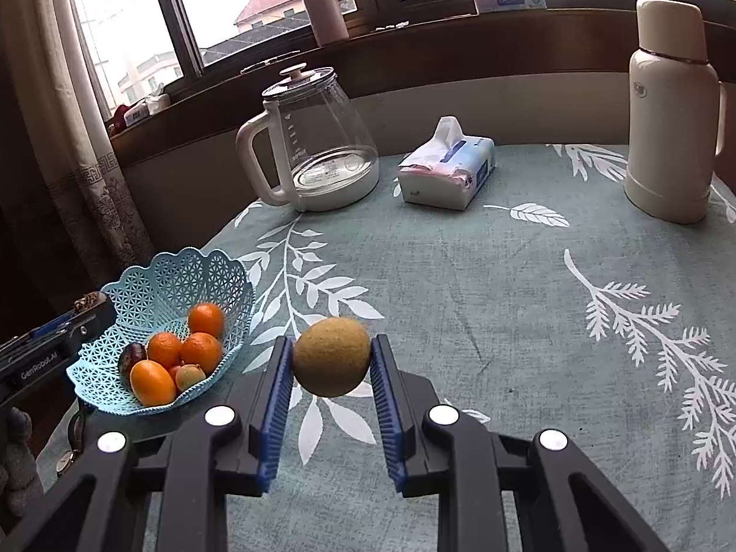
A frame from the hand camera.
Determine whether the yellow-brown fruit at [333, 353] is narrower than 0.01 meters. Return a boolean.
false
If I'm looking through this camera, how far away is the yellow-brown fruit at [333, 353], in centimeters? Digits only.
10.9
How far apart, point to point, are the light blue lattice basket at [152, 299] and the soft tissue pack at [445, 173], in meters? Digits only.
0.381
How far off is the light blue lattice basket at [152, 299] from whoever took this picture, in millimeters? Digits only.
397
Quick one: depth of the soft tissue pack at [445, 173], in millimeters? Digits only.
413
